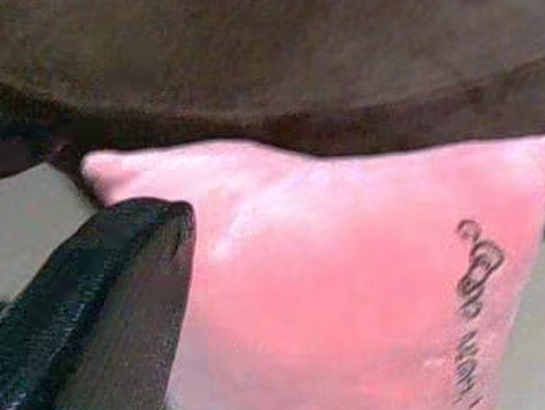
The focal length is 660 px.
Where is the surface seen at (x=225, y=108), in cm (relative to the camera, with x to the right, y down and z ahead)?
(-2.8, -5.8, 39.9)

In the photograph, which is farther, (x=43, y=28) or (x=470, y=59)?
(x=43, y=28)

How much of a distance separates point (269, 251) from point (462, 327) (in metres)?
0.119

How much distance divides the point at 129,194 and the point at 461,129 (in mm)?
207

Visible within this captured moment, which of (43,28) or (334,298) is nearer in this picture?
(334,298)

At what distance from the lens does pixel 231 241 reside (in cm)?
37.8

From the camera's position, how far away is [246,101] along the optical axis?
0.394m

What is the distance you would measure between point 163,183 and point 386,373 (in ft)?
0.556

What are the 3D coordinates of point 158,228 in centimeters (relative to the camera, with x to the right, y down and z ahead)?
(-1.5, 0.3, 8.9)

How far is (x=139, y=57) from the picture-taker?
0.414m

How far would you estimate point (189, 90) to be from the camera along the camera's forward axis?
402mm

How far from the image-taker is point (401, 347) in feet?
1.230

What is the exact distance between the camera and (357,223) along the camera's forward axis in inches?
14.50

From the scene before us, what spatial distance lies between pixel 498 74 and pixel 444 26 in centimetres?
4.6

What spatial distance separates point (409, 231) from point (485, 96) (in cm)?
10.5

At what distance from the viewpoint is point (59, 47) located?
44.0 centimetres

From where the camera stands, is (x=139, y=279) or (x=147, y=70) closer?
(x=139, y=279)

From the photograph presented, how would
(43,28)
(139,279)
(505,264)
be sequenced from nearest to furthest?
1. (139,279)
2. (505,264)
3. (43,28)

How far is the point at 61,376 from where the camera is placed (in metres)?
0.065

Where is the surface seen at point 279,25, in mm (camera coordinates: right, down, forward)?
(4, -107, 387)

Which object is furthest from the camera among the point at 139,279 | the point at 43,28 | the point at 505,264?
the point at 43,28

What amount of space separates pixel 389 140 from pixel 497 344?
14.0 cm

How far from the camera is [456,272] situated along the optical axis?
0.358 meters
